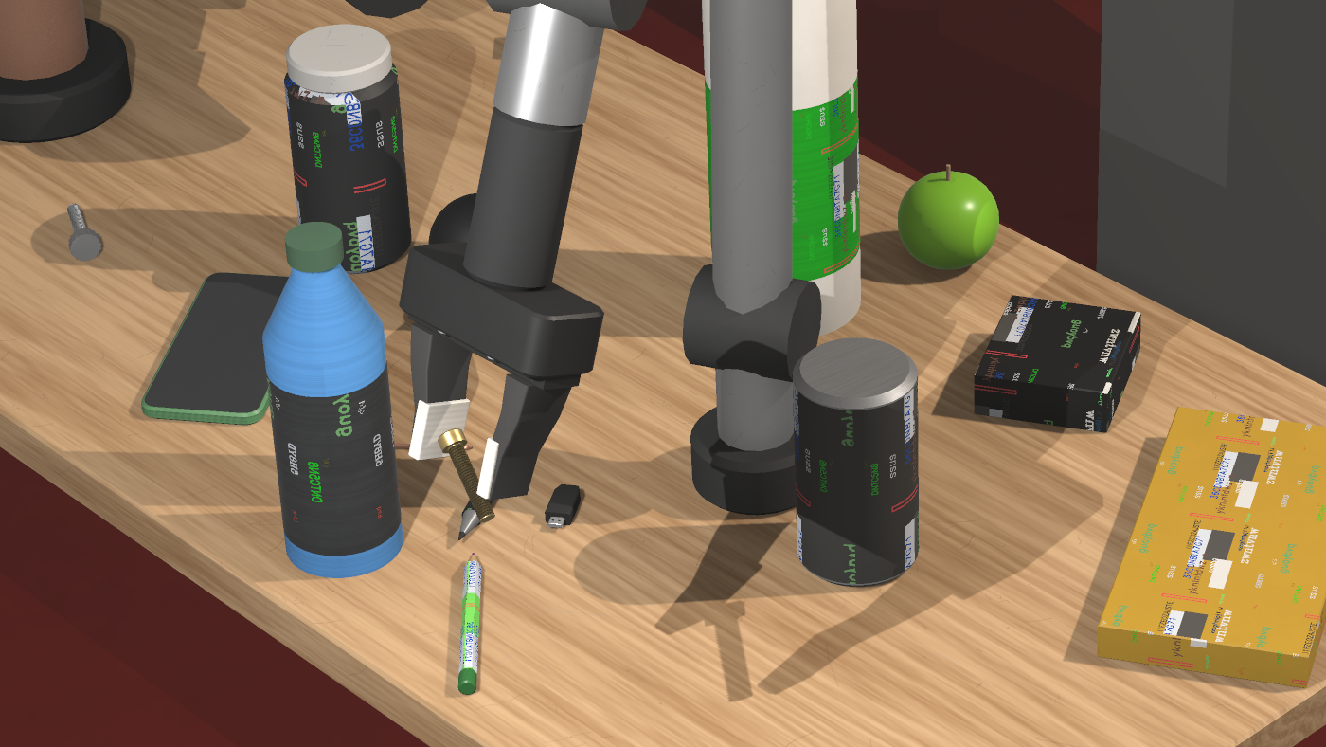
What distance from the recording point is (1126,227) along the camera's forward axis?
4.08 m

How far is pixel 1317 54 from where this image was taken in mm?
3776

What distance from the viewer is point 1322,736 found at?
11.536 feet

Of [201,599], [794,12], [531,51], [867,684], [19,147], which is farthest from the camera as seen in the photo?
[201,599]

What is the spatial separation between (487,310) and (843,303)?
61.4cm

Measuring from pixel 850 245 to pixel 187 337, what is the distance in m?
0.40

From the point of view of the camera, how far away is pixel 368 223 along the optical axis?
247.1cm

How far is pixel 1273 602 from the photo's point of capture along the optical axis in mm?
2146

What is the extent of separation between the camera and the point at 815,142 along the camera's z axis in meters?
2.34

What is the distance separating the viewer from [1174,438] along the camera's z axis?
227.5cm

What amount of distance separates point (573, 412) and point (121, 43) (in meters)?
0.50

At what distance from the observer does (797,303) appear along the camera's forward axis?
220.5 cm

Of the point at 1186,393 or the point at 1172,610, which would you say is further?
the point at 1186,393

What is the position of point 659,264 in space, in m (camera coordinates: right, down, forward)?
(-0.002, -0.066, 2.490)

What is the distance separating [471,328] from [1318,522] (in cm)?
57.8

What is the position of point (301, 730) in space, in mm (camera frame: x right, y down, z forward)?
(-315, 311, 3579)

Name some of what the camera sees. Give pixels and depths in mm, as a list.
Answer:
- plug [563, 505]: 2267 mm
- box [1058, 363]: 2331 mm

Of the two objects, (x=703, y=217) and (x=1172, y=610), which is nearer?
(x=1172, y=610)
